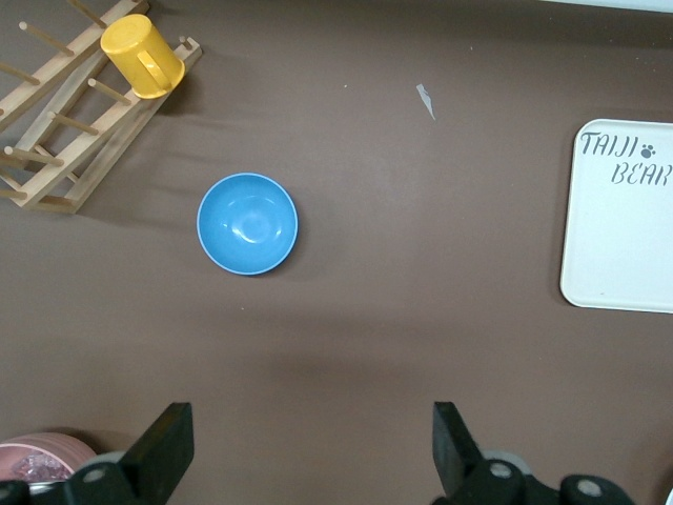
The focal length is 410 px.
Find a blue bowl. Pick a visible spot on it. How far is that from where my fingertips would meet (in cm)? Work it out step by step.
Where the fingertips would meet: pixel (314, 411), depth ≈ 16.4 cm
Blue bowl: pixel (246, 221), depth ≈ 57.7 cm
Forward = object depth - fingertip depth = 57.7 - 16.4 = 41.3 cm
Right of the fingertips ≈ -12.2 cm
Down from the fingertips ≈ -11.3 cm
Straight-line distance = √(forward² + right² + down²) = √(41.3² + (-12.2)² + (-11.3)²) = 44.5 cm
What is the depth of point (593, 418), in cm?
59.3
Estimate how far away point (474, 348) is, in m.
0.592
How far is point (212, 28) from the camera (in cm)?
57.8
